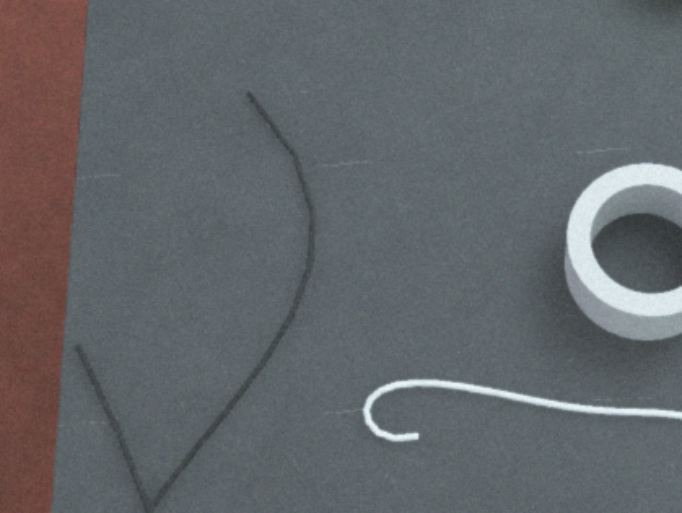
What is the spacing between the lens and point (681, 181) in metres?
0.978

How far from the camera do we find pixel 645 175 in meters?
0.982

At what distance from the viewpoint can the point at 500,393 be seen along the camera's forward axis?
0.984 m

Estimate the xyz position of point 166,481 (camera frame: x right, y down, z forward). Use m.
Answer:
(-0.111, 0.143, 0.987)

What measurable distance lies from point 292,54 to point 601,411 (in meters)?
0.341

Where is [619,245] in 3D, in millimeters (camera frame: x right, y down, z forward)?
(188, -7, 1017)

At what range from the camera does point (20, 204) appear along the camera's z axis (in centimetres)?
184.7

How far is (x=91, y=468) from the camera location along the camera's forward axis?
0.998 metres

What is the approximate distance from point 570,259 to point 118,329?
0.306 m

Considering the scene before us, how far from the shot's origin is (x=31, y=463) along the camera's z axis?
1.727 m

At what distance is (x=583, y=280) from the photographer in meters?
0.960

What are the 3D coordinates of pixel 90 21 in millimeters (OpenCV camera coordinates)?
(-185, -173, 1124)

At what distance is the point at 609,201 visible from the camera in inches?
38.82

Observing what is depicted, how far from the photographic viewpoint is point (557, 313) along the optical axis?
100.4 cm
